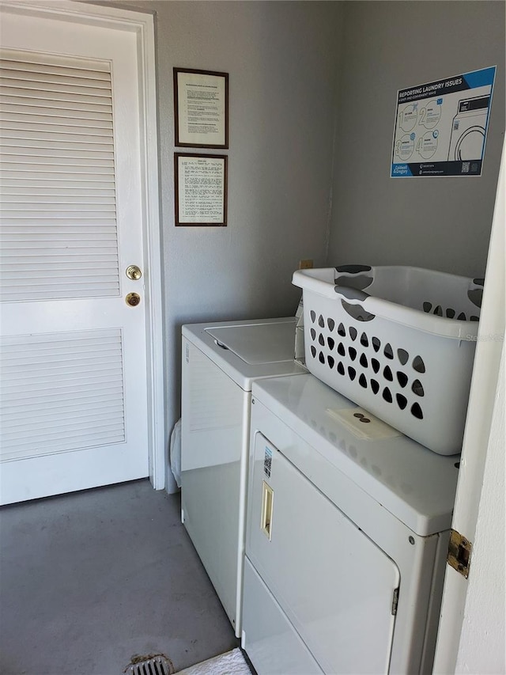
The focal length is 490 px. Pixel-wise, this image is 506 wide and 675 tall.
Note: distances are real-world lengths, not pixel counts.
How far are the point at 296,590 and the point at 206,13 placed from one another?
6.83 feet

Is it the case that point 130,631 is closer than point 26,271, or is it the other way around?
point 130,631

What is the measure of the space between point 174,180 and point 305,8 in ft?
3.03

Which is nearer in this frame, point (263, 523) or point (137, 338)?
point (263, 523)

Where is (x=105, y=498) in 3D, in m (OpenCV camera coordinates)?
(-0.72, 0.78, 2.40)

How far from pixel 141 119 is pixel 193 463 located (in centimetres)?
144

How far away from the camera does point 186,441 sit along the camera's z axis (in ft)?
6.76

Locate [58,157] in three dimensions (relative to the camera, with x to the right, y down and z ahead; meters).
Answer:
(-0.80, -0.74, 2.03)

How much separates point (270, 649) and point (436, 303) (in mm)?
1110

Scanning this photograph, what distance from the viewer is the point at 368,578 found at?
3.04ft

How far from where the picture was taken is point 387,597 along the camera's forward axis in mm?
877

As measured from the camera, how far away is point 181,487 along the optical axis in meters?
2.22

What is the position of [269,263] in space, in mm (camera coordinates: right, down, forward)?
(81, -354, 2357)

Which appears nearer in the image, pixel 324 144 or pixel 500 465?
pixel 500 465

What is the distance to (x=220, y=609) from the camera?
1.79 metres

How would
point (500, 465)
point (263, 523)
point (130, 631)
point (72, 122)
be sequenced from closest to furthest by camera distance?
1. point (500, 465)
2. point (263, 523)
3. point (130, 631)
4. point (72, 122)

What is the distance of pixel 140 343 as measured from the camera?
7.72ft

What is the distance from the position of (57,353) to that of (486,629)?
200 cm

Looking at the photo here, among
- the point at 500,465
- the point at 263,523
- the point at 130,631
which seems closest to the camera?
the point at 500,465

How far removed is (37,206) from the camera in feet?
6.72

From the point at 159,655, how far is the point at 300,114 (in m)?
2.19

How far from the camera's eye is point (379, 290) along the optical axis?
5.36 ft

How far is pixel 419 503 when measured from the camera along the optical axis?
0.83 meters
